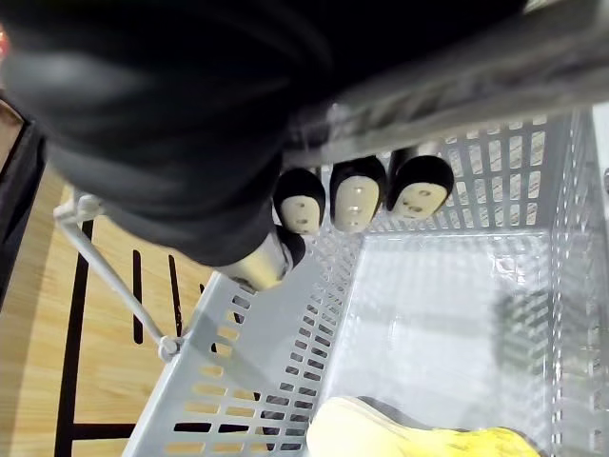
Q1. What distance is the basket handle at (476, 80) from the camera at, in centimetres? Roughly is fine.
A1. 5

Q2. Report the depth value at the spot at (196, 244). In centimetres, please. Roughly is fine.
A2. 7

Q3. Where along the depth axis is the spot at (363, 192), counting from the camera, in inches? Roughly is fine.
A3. 4

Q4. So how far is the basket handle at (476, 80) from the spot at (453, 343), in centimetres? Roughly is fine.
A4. 29

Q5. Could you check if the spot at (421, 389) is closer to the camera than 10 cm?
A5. no

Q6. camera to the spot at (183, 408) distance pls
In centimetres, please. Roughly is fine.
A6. 19

